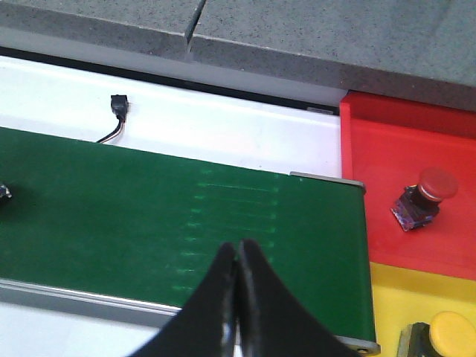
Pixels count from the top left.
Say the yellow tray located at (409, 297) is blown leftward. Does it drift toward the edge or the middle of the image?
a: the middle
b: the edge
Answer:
a: the middle
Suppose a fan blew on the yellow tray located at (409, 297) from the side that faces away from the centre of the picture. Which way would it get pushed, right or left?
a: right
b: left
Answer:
b: left
